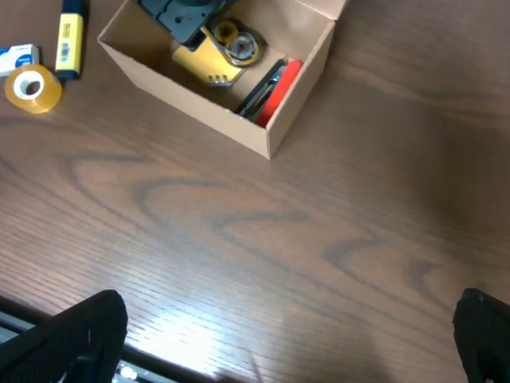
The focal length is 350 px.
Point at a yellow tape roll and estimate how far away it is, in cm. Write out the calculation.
Location: (31, 85)
Opposite edges: (20, 107), (46, 69)
Apparent size = √((46 - 20)² + (107 - 69)²) = 46 px
Real size ≈ 5.3 cm
Depth = focal length × real size / apparent size = 350 × 5.3 / 46 = 40.3 cm
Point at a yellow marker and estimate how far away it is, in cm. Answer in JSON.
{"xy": [69, 49], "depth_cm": 41.3}
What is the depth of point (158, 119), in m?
0.42
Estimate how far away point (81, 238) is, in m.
0.39
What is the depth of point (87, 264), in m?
0.38
